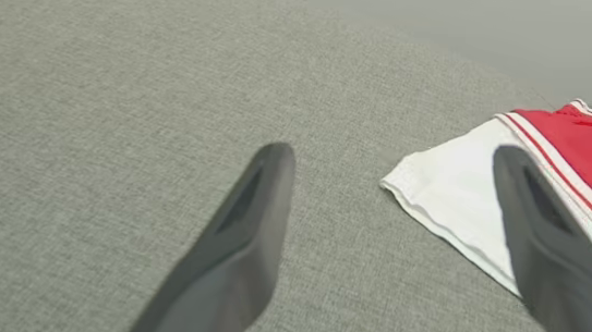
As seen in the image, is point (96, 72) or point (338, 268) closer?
point (338, 268)

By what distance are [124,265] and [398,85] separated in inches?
8.20

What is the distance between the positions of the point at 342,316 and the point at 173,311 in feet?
0.48

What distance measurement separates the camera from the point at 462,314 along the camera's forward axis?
217 mm

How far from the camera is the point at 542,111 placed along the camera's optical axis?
1.126ft

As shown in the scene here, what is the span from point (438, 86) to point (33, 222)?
25.2cm

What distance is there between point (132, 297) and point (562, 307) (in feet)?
0.55

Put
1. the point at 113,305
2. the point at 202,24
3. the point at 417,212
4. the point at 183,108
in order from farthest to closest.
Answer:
the point at 202,24
the point at 183,108
the point at 417,212
the point at 113,305

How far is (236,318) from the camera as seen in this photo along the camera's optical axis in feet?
0.26

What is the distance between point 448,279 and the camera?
229mm

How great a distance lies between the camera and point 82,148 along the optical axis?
0.841 ft

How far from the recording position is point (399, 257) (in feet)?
0.77

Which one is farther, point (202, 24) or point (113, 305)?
point (202, 24)

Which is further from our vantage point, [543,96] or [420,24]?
[420,24]

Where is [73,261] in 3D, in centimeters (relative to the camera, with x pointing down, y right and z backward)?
(3.4, -7.8, -21.4)

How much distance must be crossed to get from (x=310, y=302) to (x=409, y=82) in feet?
0.64

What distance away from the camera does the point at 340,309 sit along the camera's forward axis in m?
0.21

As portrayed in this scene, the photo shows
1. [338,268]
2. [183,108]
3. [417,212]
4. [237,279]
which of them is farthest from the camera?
[183,108]

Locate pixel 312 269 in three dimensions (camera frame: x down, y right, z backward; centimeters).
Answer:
(4.2, 0.7, -22.4)

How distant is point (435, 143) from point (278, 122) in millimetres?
91

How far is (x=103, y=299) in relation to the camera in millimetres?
204

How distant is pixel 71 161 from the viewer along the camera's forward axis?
0.25 meters

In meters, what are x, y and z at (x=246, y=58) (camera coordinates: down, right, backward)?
(-0.067, -0.029, -0.337)
